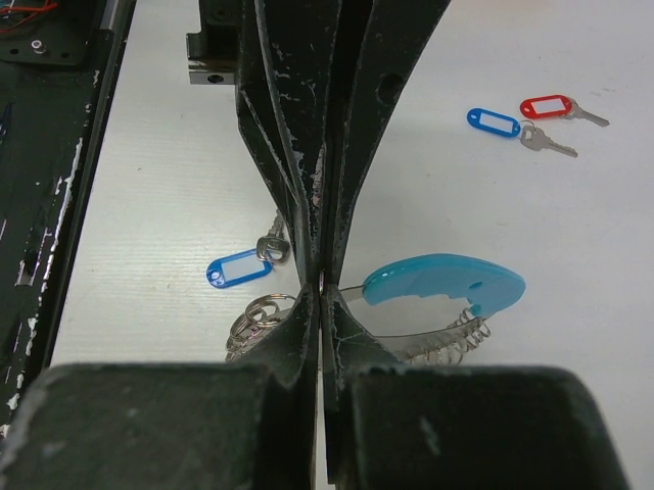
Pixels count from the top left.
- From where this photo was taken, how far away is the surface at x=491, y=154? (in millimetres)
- Its depth is about 346 mm.
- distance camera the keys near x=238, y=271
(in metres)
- It's 0.289 m away.
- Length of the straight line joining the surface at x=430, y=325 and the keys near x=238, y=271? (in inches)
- Roughly 5.7 in in a straight line.
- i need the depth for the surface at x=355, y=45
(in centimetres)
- Close to 10.3 cm.
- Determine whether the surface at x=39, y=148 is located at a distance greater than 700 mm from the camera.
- no
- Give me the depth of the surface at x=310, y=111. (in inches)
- Its depth is about 4.4 in.
